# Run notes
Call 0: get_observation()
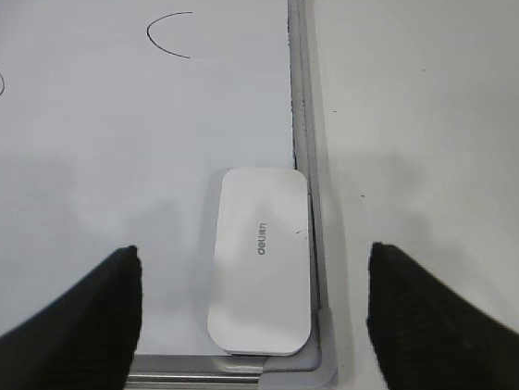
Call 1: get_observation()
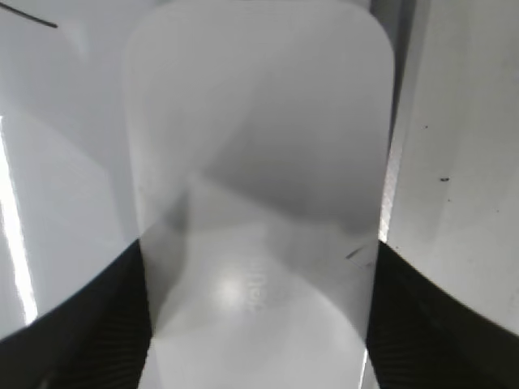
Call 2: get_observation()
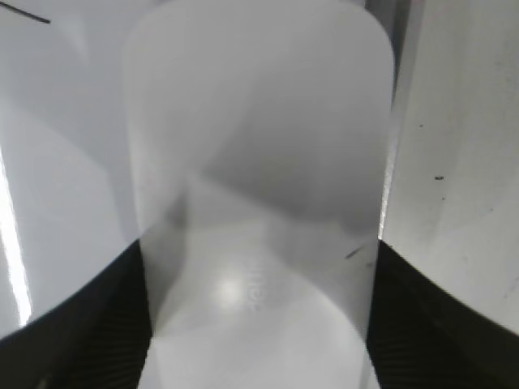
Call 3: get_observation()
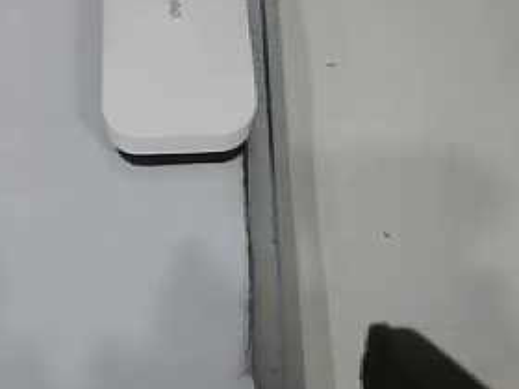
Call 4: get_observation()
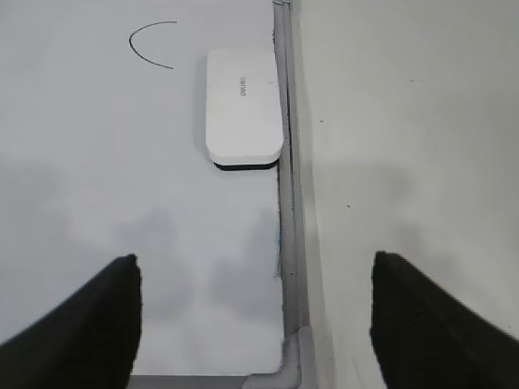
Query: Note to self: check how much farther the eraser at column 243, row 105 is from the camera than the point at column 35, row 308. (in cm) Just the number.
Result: 6.5
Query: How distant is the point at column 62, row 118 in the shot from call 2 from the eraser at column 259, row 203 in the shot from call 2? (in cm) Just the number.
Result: 8.0
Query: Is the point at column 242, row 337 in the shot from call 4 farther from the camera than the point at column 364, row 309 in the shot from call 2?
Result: yep
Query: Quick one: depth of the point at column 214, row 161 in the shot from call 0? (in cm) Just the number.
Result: 36.5
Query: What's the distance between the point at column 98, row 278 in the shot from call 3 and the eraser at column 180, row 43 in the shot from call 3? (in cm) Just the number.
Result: 10.0
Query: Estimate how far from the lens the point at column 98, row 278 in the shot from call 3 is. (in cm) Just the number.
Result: 33.1
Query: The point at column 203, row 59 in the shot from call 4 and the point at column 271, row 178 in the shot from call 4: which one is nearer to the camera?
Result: point at column 271, row 178 in the shot from call 4
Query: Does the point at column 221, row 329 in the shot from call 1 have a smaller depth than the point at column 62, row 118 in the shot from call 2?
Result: yep
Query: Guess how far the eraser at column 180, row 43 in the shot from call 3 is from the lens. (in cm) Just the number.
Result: 36.1
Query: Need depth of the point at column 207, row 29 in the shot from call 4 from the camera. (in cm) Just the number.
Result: 46.9
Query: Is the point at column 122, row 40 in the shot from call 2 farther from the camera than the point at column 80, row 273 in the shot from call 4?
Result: nope
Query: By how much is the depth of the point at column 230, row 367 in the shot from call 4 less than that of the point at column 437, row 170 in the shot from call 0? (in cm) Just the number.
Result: 9.4
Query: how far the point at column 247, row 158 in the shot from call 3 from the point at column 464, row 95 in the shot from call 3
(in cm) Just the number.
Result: 10.5
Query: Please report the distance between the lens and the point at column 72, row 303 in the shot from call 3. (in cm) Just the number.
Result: 32.5
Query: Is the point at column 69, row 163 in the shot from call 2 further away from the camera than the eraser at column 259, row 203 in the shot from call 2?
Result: yep
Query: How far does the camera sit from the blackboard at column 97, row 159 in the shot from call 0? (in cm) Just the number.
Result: 36.6
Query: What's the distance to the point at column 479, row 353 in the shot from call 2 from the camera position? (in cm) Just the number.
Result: 6.4
